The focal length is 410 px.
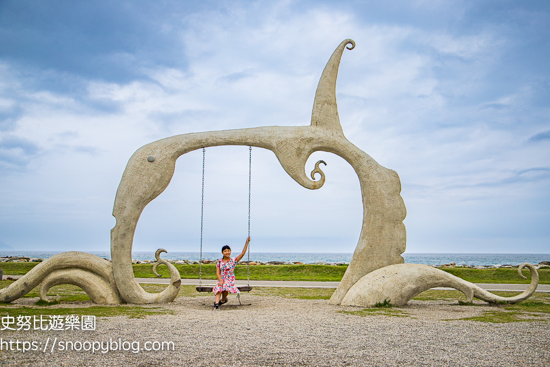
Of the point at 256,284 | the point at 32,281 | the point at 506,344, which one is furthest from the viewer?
the point at 256,284

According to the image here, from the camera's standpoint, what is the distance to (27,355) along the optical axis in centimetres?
402

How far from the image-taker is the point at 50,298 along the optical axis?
7863mm

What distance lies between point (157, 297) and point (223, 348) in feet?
12.8

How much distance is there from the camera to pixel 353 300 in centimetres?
755

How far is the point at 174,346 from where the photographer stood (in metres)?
4.54

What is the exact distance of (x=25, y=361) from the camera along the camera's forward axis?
12.6 feet

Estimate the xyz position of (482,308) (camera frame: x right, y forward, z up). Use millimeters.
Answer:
(3767, 7477, -2281)

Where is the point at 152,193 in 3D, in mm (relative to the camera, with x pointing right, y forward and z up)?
(-2355, 7875, -190)

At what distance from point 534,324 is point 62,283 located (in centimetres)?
796

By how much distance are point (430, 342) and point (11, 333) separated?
4947 mm

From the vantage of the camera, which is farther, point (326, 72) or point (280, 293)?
point (280, 293)

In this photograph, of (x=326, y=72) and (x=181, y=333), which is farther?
(x=326, y=72)

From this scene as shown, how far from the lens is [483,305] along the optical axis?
8.05 meters

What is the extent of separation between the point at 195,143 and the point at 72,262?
320 centimetres

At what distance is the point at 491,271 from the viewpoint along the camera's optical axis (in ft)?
51.4

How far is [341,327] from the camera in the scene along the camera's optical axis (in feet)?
18.7

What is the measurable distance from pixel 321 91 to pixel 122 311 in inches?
216

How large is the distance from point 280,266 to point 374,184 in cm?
1010

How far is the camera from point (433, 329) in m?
5.55

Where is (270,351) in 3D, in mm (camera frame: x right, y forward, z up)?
(-44, 4344, -1779)

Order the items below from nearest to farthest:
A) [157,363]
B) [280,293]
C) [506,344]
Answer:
[157,363]
[506,344]
[280,293]

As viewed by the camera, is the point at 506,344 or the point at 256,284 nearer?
the point at 506,344
